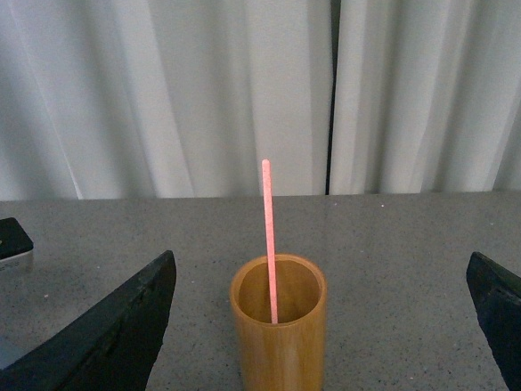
[request] Find the left/right offset of the chopstick relative to the tips of the gripper. Report lengths in centimetres. No need to be exact. Reply in plain English.
[reply] Close to 2 cm left.
[request] how much the gripper must go left-right, up-down and front-back for touching the holder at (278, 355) in centimetres? No need to be exact. Reply in plain English.
[reply] Head 1 cm left, 18 cm down and 9 cm forward.
[request] For this image, determine the depth of the chopstick. Report lengths in centimetres. No need to be exact. Reply in plain English.
[reply] Looks like 31 cm.
